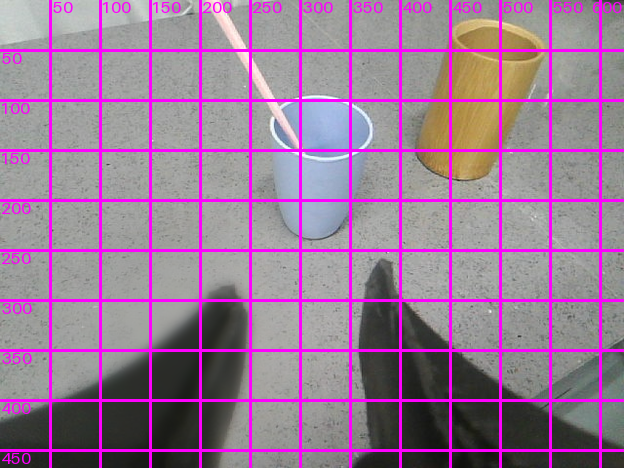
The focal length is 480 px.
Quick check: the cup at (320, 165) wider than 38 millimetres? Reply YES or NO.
YES
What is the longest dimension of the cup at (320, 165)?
117 millimetres
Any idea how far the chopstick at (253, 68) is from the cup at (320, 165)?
82 millimetres
